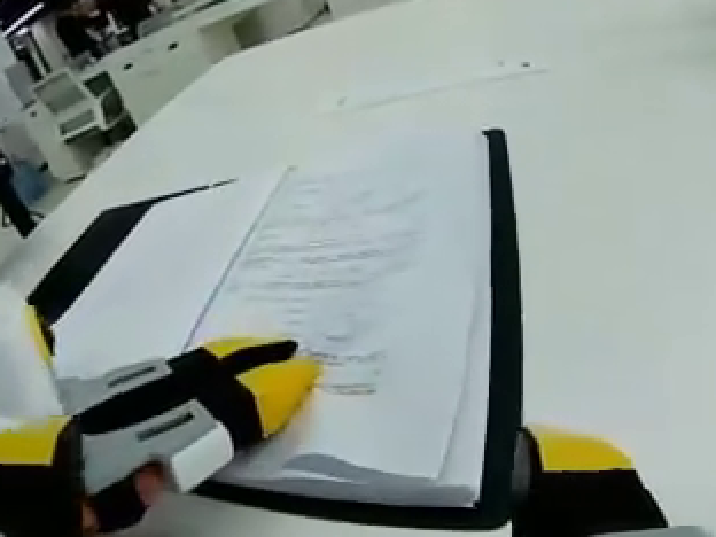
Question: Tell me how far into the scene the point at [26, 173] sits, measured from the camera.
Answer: Estimated at 3.214 metres.

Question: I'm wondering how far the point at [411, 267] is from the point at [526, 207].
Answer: Around 0.091 metres, point to point.

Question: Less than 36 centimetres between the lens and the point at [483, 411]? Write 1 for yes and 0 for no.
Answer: 1

